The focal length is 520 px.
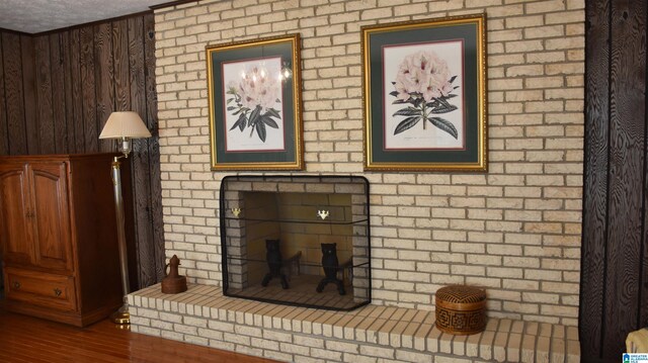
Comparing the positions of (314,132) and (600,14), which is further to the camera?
(314,132)

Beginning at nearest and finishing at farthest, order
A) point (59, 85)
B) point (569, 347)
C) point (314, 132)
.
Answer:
1. point (569, 347)
2. point (314, 132)
3. point (59, 85)

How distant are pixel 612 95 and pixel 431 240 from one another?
4.26 feet

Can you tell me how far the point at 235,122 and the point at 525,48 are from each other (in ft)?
6.65

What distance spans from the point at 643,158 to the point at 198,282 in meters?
3.15

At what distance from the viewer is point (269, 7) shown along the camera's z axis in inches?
143

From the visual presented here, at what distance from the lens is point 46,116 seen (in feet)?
16.6

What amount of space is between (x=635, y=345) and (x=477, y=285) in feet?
2.99

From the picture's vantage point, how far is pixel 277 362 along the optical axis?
3389mm

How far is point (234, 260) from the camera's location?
3906 millimetres

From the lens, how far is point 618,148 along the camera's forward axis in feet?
9.50

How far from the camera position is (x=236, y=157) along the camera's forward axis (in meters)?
3.86

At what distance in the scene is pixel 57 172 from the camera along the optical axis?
408cm

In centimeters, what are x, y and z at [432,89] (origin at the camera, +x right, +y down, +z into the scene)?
(66, -56, 319)

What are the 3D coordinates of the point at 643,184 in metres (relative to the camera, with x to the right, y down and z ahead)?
(1.75, 0.02, 2.87)

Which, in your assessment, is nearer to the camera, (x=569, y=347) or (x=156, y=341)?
(x=569, y=347)

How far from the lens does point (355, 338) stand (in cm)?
312

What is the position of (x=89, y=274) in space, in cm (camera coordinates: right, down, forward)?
(-187, 74, 418)

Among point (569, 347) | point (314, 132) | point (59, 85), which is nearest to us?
point (569, 347)

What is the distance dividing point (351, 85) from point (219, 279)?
1.81 m

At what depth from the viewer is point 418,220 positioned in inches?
130

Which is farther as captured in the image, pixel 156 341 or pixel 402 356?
pixel 156 341

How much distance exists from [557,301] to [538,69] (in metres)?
1.33
